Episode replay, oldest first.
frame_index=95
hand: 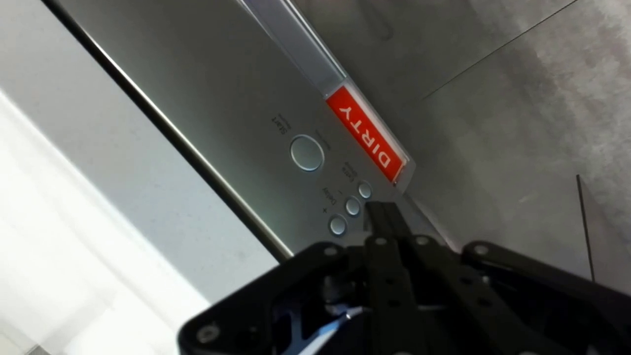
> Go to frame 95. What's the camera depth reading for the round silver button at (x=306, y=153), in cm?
Roughly 20.5 centimetres
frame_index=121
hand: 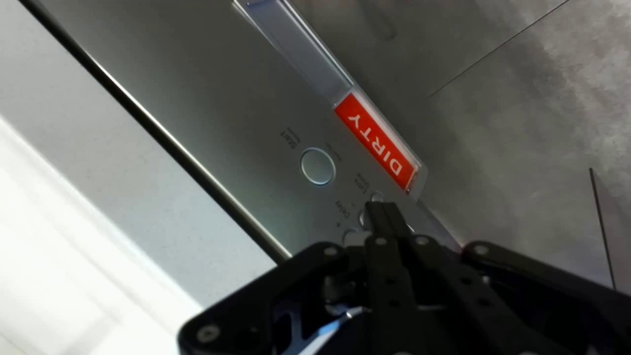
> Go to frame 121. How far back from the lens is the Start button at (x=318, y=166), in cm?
Roughly 20.1 centimetres
